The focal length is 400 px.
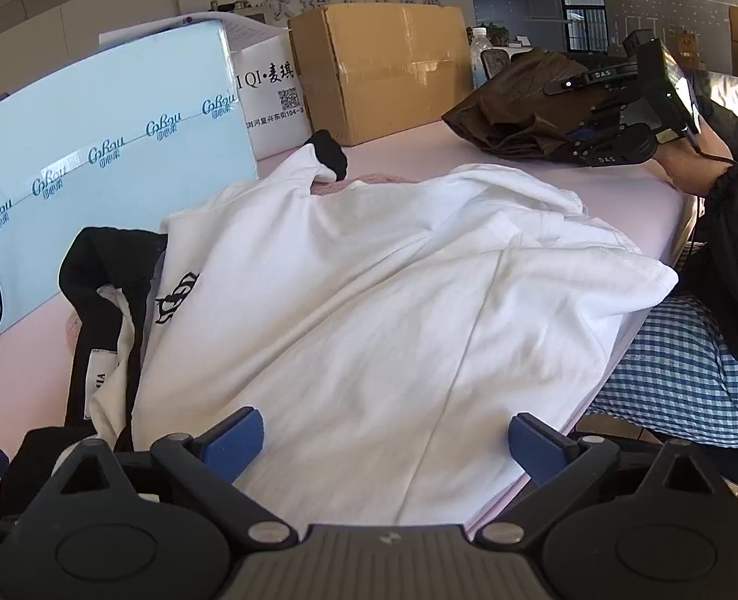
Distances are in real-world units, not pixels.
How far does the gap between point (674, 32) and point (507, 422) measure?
7.208 m

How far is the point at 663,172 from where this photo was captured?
16.05 inches

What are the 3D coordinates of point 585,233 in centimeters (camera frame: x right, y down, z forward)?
(15.1, -4.9, 25.0)

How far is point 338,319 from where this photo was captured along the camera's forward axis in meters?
0.185

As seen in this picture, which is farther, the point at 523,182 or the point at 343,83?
the point at 343,83

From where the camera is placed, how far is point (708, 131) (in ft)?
0.909

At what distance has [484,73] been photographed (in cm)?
80.0

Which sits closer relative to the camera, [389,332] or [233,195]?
[389,332]

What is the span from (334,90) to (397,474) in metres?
0.689

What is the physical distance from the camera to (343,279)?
229mm

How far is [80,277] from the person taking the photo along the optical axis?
0.241 metres

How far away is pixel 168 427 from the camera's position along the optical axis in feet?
0.530

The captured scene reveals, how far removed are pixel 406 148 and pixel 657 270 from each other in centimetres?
49.3

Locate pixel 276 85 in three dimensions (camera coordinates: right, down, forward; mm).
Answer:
(-191, -435, 716)

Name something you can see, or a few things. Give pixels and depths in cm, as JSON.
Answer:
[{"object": "white shirt", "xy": [387, 315], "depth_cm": 18.3}]

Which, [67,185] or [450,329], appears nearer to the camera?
[450,329]

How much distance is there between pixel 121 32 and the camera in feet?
1.165

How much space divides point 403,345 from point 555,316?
78mm
